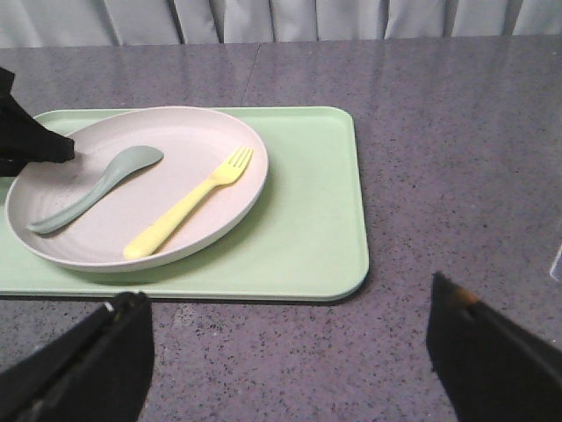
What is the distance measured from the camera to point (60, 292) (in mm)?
318

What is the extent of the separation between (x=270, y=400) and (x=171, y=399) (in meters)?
0.060

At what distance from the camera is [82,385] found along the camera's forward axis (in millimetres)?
82

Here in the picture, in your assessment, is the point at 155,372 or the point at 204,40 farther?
the point at 204,40

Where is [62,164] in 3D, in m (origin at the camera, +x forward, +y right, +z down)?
(0.422, -0.208, -0.035)

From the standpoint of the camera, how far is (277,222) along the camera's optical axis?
36.8 centimetres

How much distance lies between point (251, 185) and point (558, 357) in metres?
0.320

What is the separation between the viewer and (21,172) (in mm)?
389

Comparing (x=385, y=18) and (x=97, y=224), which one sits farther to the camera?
(x=385, y=18)

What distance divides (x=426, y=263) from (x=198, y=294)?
17.1cm

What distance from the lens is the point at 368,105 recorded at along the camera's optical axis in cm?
51.4

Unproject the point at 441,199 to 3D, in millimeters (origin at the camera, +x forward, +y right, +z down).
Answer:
(383, 144, -2)

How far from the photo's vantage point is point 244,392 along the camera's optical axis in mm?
263

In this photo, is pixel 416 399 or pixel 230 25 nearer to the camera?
pixel 416 399

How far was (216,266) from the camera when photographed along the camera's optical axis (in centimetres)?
33.5

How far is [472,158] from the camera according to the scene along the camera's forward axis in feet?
1.394

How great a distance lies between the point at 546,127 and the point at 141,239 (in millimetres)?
420

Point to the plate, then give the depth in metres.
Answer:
(193, 141), 0.456 metres
